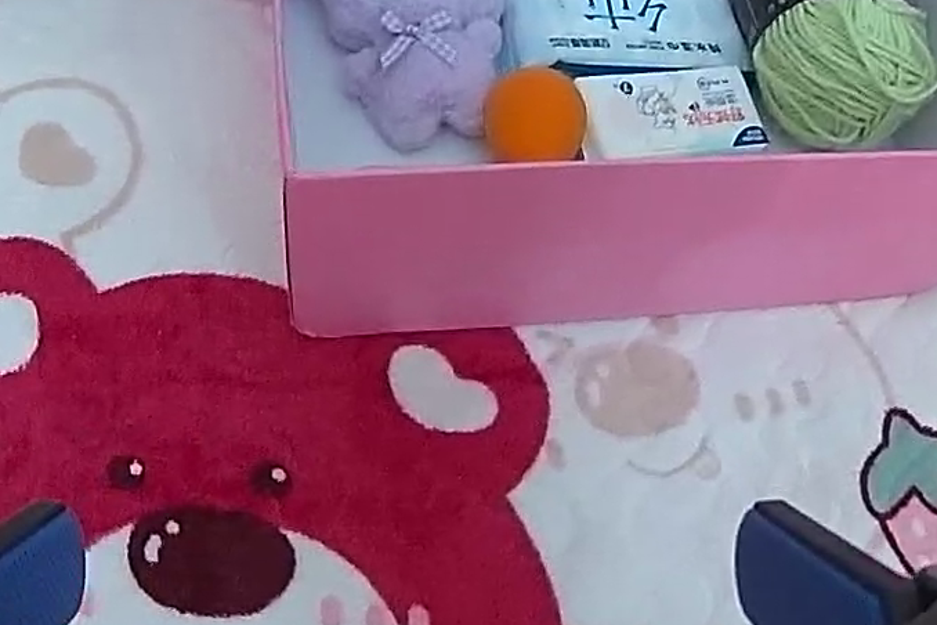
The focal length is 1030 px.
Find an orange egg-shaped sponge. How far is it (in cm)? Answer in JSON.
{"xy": [531, 114], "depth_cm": 38.6}
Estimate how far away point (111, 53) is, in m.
0.428
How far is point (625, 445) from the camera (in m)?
0.368
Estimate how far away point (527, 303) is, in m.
0.369
